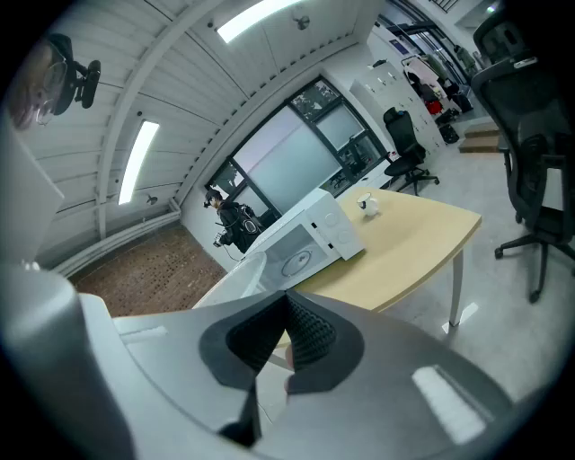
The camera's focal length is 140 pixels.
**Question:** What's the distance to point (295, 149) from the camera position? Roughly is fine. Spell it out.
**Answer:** Eight feet.

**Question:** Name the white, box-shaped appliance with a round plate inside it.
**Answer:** a microwave

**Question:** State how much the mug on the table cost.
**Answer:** The photo doesn't show what the mug cost, so I can't tell.

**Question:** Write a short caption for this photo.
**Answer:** Gripper facing an open microwave in an office

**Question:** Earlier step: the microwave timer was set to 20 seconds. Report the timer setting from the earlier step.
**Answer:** The timer was set to 20 seconds.

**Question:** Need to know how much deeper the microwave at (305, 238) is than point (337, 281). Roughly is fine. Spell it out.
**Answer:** One foot.

